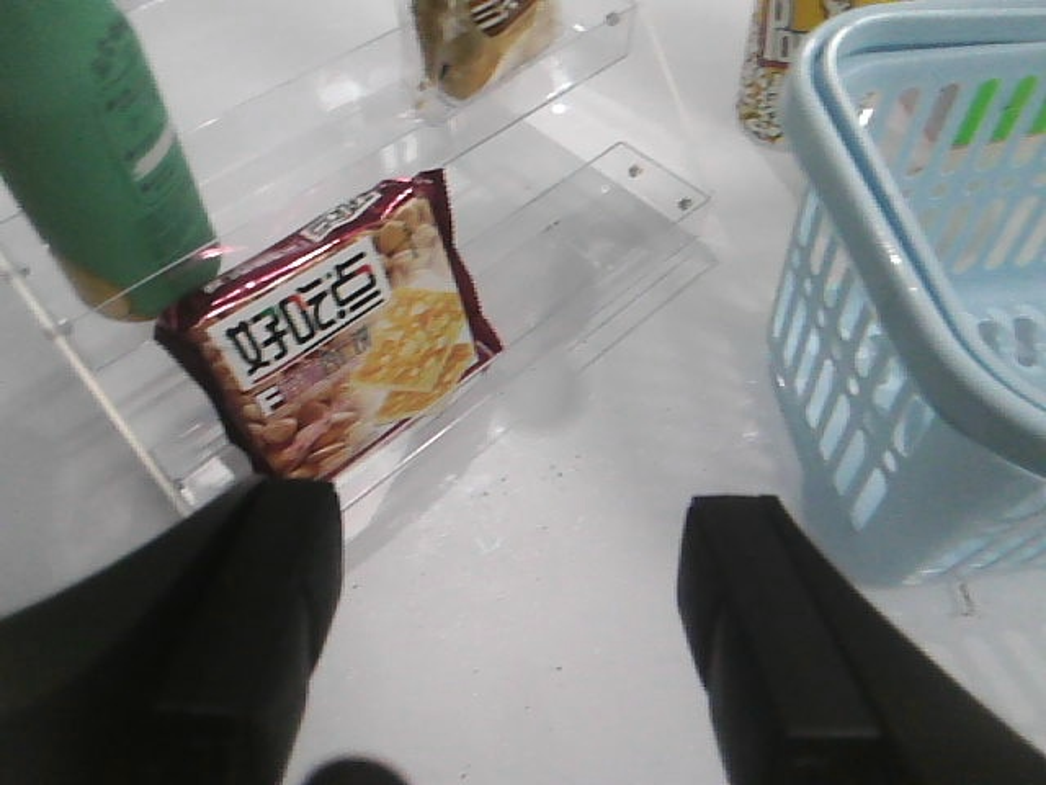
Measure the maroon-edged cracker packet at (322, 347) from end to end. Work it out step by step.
Physical size ≈ 13.6 cm
Edges: (219, 410), (462, 263)
Size in pixels = √((462 − 219)² + (410 − 263)²) = 284 px
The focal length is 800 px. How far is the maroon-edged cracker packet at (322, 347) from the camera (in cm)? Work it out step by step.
Distance from the camera = focal length × physical size / size in pixels = 800 × 13.6 / 284 = 38.3 cm
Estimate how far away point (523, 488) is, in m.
0.421
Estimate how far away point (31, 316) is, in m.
0.492
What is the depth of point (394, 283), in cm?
37.7
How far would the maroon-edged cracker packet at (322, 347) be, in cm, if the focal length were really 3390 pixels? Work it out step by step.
Distance from the camera = focal length × physical size / size in pixels = 3390 × 13.6 / 284 = 162.3 cm
